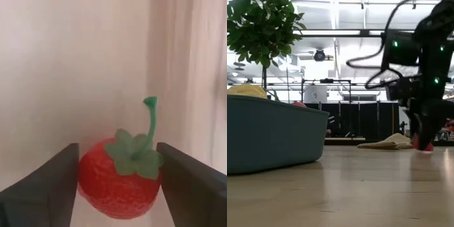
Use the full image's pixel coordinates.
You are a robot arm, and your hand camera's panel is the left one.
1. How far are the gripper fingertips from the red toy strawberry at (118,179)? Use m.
0.022
